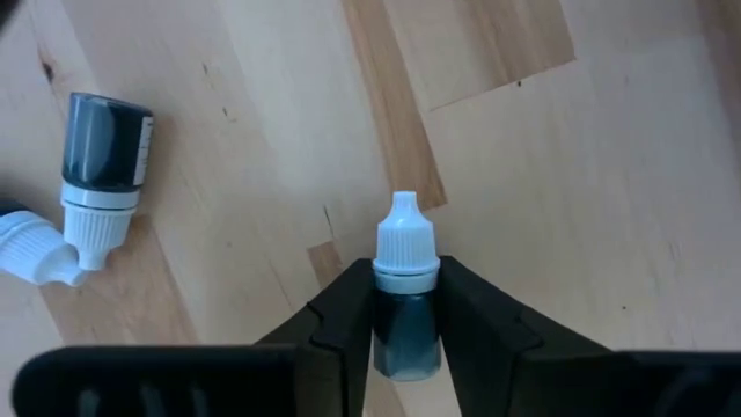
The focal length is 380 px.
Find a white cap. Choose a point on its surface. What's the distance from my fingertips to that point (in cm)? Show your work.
Where the fingertips would meet: at (407, 278), depth ≈ 11.0 cm
White cap: at (37, 256), depth ≈ 9.8 cm
Ahead = object depth − fingertip depth = 9.8 − 11.0 = -1.2 cm
Right of the fingertips ≈ -9.8 cm
Down from the fingertips ≈ -0.7 cm
Total distance = √(ahead² + right² + down²) = √((-1.2)² + (-9.8)² + (-0.7)²) = 9.9 cm
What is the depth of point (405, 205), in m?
0.094
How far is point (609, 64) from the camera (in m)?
0.089
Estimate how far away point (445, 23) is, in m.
0.091
